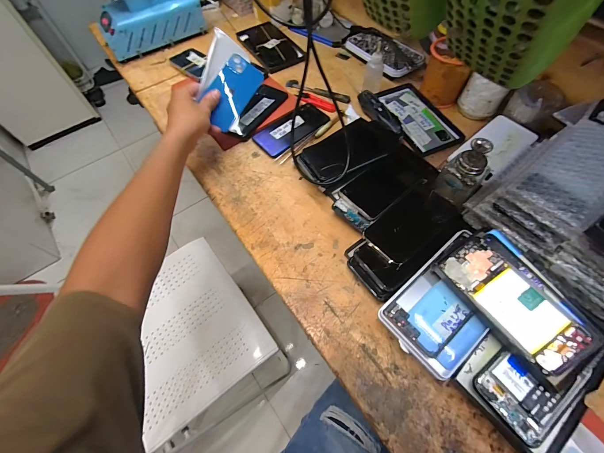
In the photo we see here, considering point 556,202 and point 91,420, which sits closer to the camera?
point 91,420

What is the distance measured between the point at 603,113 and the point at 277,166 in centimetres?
48.1

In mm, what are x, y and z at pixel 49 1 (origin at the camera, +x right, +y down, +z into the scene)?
(-1214, -1084, 1355)

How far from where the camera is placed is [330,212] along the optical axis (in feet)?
1.541

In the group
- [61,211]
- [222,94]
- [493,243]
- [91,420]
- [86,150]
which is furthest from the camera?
[86,150]

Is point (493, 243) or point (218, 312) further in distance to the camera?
point (218, 312)

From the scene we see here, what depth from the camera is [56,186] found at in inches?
53.36

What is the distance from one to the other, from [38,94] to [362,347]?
1.818 meters

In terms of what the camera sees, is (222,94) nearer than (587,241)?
No

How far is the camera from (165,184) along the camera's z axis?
1.286 ft

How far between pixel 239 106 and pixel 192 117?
4.67 inches

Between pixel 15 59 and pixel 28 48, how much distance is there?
0.230 feet

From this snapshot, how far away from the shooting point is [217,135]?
514 mm

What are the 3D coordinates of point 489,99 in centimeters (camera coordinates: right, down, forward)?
(33.8, -22.9, 50.7)

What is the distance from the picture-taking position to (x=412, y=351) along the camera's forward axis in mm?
335

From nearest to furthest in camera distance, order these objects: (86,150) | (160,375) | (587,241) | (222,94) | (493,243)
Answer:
(587,241), (493,243), (222,94), (160,375), (86,150)

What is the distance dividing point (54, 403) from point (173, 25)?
78.3 cm

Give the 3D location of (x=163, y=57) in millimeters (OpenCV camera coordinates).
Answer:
(-338, -412, 688)

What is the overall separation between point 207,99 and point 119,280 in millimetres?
326

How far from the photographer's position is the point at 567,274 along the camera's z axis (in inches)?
12.97

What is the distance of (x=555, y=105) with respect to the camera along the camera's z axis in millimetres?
465

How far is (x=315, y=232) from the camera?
452mm
